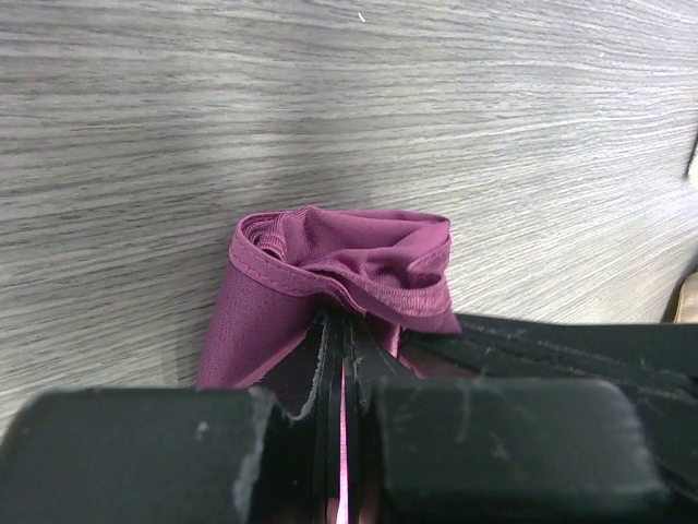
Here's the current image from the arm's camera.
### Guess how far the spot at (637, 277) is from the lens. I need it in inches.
14.3

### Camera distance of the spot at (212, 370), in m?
0.128

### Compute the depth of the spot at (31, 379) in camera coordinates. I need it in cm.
10.5

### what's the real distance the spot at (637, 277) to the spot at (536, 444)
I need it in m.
0.406

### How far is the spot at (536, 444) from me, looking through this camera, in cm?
3.1

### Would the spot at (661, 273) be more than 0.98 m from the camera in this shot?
No

